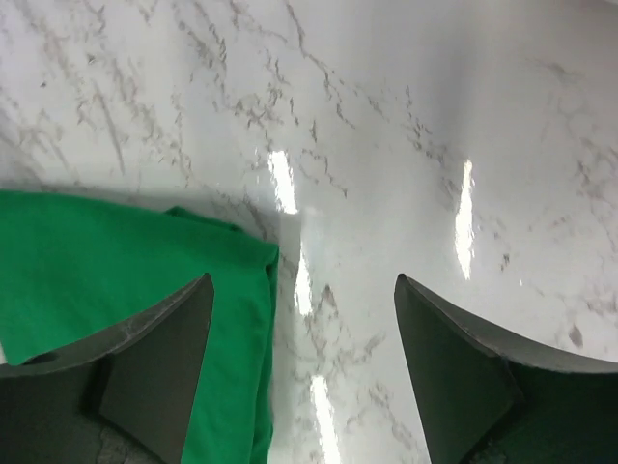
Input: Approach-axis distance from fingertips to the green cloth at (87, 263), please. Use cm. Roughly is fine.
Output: 5 centimetres.
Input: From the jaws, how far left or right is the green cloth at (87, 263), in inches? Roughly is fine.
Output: Left: 5 inches.
